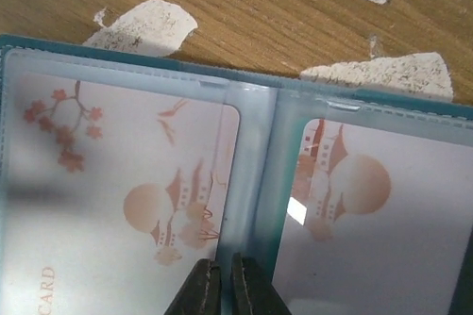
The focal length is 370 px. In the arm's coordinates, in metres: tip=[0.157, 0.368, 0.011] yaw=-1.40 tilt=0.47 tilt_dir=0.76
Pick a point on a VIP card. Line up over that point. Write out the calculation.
VIP card: at (110, 207)
Spot straight below the gripper: (227, 280)
Offset right in the picture: about -0.028 m
Offset up in the picture: about 0.019 m
Picture right, in the arm's axes = (cos(yaw), sin(yaw)) = (cos(-1.40), sin(-1.40)) = (0.170, -0.985)
Picture up, in the arm's axes = (-sin(yaw), cos(yaw)) = (0.985, 0.170)
Move = offset right * picture right + offset up * picture up = -0.028 * (0.170, -0.985) + 0.019 * (0.985, 0.170) = (0.014, 0.031) m
New position = tip + move = (0.157, 0.368) + (0.014, 0.031) = (0.171, 0.399) m
Length of the move = sqrt(0.014^2 + 0.031^2) = 0.034 m
Lined up already (within 0.02 m)? 0.034 >= 0.02, so no
